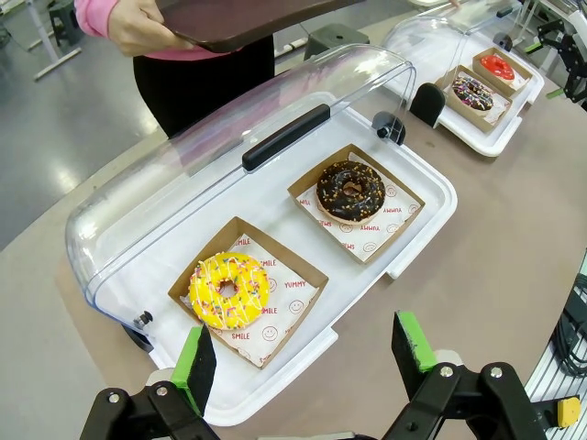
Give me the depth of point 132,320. I'd say 33.2 cm.
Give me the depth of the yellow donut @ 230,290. I'd say 37.7 cm.
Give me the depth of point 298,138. I'd say 26.9 cm.
